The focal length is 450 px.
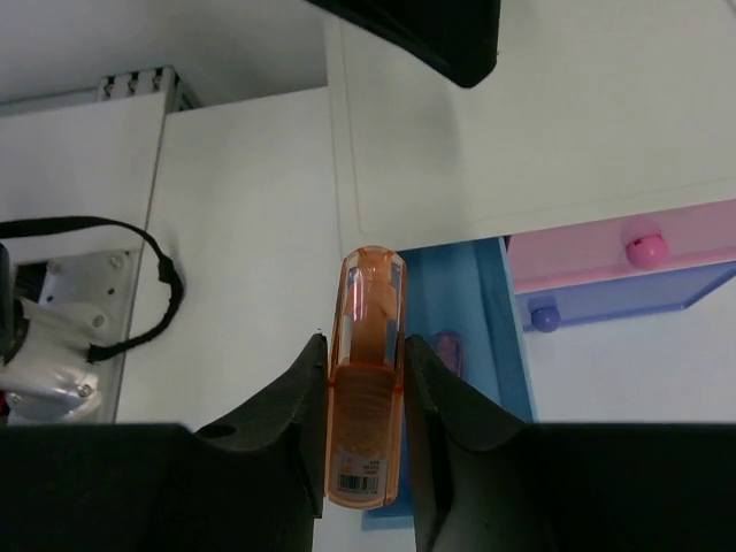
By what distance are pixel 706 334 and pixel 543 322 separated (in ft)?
0.424

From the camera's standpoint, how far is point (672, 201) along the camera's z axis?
198 mm

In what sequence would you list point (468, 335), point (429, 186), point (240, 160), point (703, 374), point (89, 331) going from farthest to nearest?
point (240, 160)
point (89, 331)
point (703, 374)
point (468, 335)
point (429, 186)

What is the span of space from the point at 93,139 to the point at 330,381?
49.3 centimetres

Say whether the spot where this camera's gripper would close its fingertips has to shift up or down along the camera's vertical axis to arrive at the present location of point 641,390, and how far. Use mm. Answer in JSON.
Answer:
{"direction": "down", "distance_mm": 55}

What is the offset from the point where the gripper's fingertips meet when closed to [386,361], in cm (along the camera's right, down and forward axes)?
(0.6, 0.2, -1.3)

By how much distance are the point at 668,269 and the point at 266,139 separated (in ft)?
1.211

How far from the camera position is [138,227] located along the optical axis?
0.429 m

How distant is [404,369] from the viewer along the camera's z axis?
0.420 ft

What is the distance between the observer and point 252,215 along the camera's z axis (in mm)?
421

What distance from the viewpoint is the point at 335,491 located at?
13.0cm

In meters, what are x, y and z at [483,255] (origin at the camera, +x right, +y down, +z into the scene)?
(0.055, -0.013, 0.234)

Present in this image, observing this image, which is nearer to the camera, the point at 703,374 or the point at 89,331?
the point at 703,374

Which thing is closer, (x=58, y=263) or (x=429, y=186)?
(x=429, y=186)

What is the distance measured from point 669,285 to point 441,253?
0.150m

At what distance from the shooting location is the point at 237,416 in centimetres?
8.4

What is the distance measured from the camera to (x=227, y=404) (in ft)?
1.155

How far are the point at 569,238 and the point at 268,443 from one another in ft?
0.621

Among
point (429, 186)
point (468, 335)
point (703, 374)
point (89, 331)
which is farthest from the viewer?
point (89, 331)

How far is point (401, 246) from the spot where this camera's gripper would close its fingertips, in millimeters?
71

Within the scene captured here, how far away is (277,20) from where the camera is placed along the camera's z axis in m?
0.491

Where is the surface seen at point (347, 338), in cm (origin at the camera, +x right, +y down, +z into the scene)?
(-0.9, 1.7, 13.9)

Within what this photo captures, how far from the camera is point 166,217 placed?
17.09 inches

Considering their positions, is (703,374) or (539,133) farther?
(703,374)

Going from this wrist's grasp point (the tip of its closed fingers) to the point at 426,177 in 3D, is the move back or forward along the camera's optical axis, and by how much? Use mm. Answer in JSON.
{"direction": "forward", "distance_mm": 72}

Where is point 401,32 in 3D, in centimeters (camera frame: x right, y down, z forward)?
(0.7, -7.1, 12.9)

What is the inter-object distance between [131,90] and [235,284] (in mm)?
304
